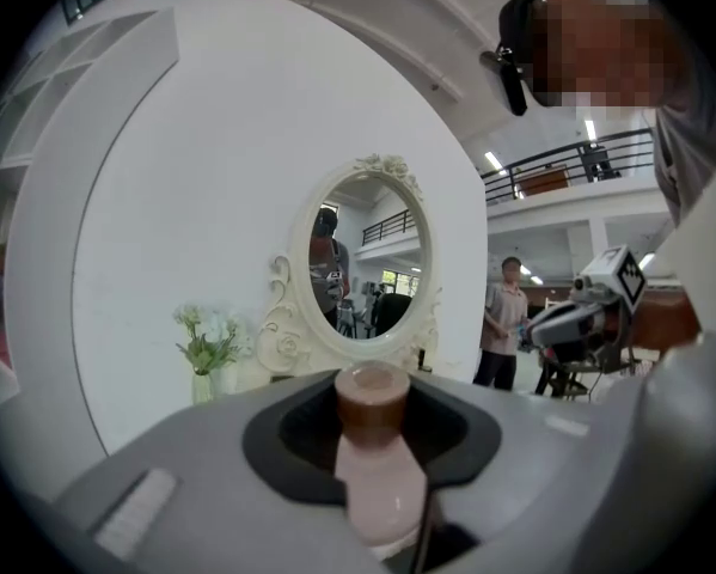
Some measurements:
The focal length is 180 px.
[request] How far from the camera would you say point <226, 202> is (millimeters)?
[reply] The camera is 386 millimeters from point <226, 202>.
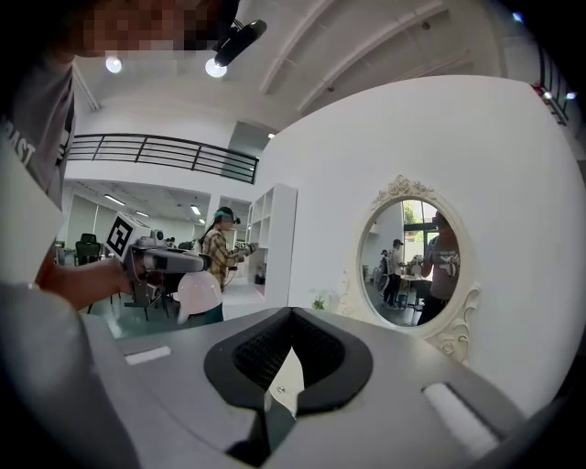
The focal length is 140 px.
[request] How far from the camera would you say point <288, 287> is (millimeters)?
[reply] The camera is 1362 millimeters from point <288, 287>.
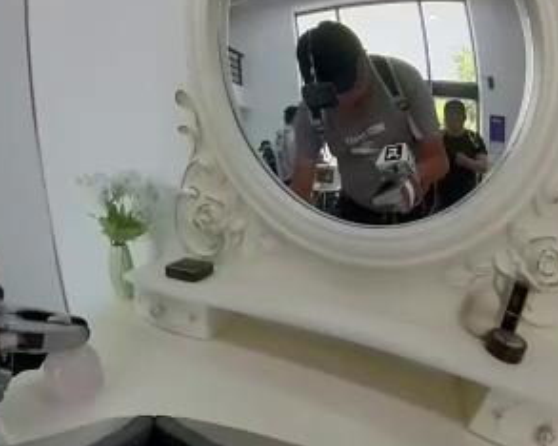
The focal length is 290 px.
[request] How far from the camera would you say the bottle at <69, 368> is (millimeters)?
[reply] The camera is 248 millimeters from the bottle at <69, 368>.
